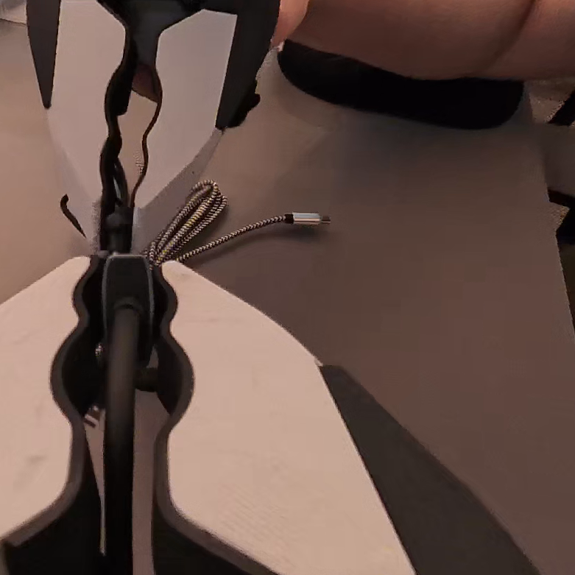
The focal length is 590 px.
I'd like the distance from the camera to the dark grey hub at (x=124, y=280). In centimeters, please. 11.1 centimeters.
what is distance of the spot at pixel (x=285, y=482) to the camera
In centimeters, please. 7.7 centimeters.
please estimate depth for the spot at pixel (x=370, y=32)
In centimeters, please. 40.1 centimeters.
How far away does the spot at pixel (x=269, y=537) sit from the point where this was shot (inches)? 2.7 inches.
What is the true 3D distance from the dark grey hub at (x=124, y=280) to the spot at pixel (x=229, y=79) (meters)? 0.129 meters.
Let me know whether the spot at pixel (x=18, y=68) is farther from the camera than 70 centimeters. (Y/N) N.
